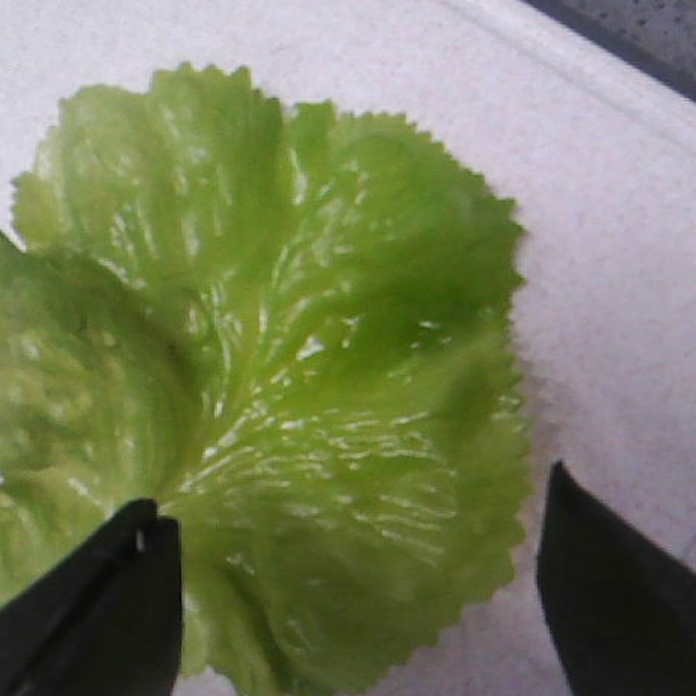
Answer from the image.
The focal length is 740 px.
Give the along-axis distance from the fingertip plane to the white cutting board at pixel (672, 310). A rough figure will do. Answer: 6 cm
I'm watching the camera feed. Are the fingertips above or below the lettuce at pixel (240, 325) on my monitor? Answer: below
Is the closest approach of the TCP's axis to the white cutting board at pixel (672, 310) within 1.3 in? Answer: no
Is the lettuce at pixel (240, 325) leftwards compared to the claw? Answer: yes
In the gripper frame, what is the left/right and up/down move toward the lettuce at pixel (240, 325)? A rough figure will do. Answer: left by 2 cm / up by 2 cm
